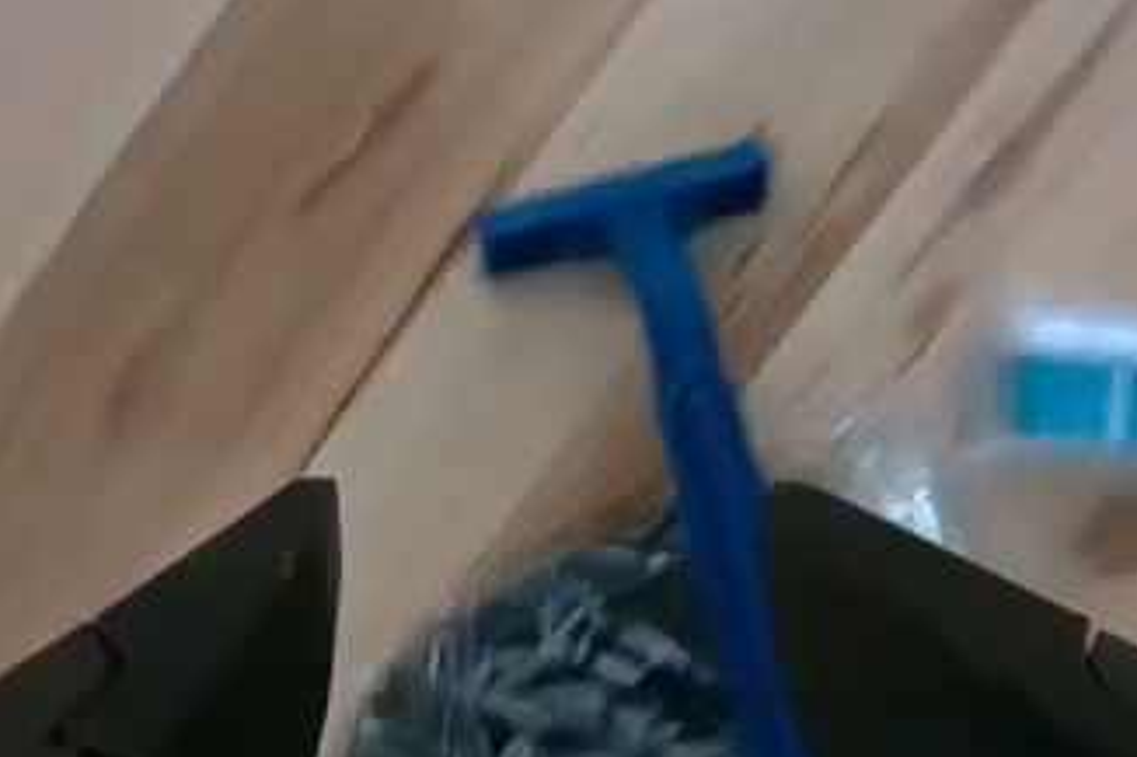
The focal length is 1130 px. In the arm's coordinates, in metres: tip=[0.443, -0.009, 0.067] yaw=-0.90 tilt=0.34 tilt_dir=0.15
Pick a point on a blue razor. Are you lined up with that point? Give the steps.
Blue razor: pixel (667, 378)
Going straight down, the gripper lands at: (459, 469)
Offset right in the image: about 0.023 m
Offset up in the image: about 0.014 m
Image right, in the arm's axes = (cos(yaw), sin(yaw)) = (cos(-0.90), sin(-0.90)) = (0.622, -0.783)
Image up, in the arm's axes = (-sin(yaw), cos(yaw)) = (0.783, 0.622)
Move = offset right * image right + offset up * image up = 0.023 * (0.622, -0.783) + 0.014 * (0.783, 0.622) = (0.025, -0.009) m
Goal = tip + move = (0.443, -0.009) + (0.025, -0.009) = (0.468, -0.018) m
Distance to move = sqrt(0.025^2 + (-0.009)^2) = 0.027 m
Lined up (within 0.02 m)? 0.027 >= 0.02, so no
